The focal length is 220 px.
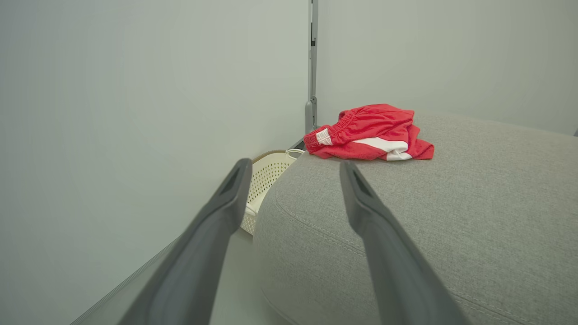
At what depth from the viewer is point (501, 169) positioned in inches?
12.50

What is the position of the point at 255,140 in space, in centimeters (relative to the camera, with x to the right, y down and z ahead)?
(-11.4, -5.3, 78.0)

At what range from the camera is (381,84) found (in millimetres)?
936

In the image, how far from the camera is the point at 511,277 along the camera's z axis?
20.7 centimetres

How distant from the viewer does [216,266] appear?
71 mm

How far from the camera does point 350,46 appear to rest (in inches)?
36.89

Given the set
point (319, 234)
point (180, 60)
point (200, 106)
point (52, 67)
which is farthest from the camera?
point (200, 106)

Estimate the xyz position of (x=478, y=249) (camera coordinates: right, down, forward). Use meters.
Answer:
(0.208, 0.103, 0.231)

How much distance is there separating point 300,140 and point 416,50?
585 millimetres

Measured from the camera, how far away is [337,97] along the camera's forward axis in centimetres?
107.7

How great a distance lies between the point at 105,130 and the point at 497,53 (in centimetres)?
110.5

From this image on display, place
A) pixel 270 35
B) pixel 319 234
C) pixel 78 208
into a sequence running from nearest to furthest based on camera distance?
1. pixel 319 234
2. pixel 78 208
3. pixel 270 35

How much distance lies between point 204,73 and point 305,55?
0.505 m

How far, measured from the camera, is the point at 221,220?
7.4cm

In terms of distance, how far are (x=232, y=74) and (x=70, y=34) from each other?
34.9 centimetres

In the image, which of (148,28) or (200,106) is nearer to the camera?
(148,28)

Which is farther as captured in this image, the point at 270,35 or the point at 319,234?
the point at 270,35

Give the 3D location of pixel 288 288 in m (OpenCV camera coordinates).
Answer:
(0.001, 0.201, 0.329)

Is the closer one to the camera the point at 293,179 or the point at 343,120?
the point at 293,179

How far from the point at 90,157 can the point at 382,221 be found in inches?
19.90

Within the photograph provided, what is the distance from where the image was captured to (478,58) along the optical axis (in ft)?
2.360

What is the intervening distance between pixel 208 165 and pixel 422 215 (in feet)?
1.758

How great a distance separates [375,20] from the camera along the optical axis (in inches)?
33.18
